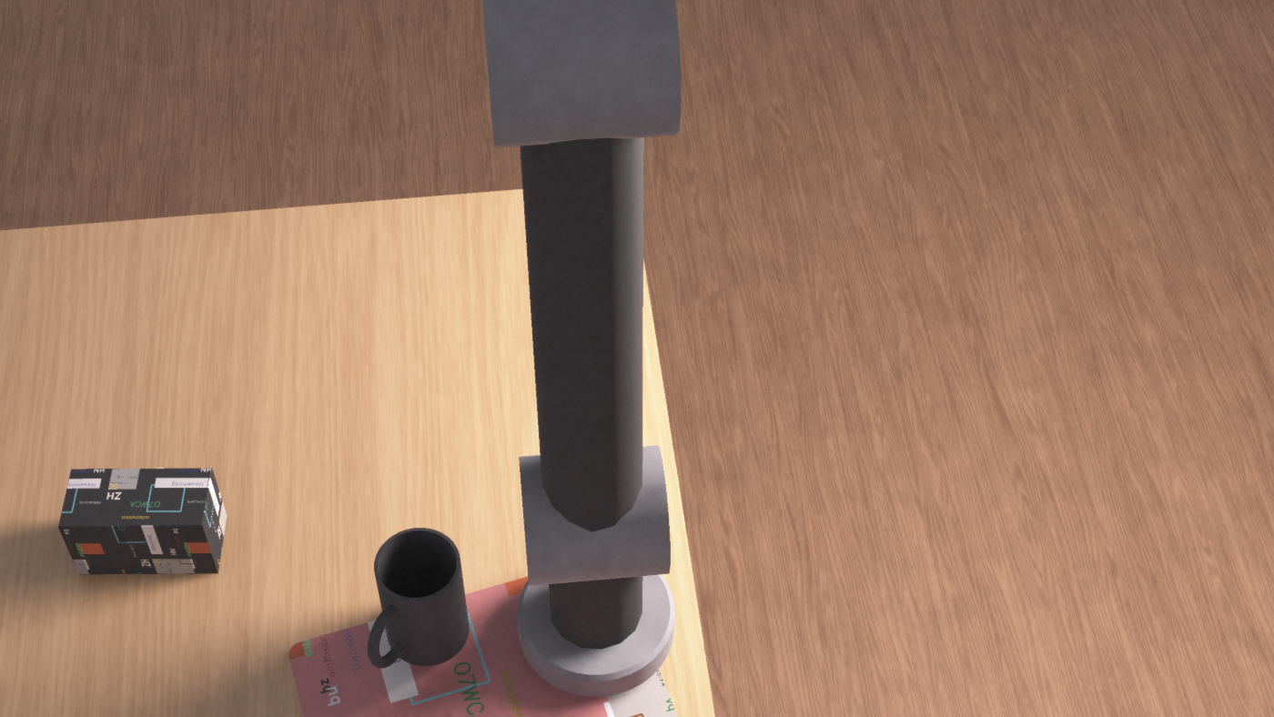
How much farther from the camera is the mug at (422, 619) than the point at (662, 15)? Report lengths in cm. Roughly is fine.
45 cm

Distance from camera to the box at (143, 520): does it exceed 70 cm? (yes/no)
Yes

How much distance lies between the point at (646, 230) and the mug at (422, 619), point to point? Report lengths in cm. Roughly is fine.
153 cm

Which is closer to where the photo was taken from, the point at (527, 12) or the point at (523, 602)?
The point at (527, 12)

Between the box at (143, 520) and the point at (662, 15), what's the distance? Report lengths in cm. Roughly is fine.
76 cm

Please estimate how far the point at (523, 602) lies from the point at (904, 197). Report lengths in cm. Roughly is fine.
161 cm

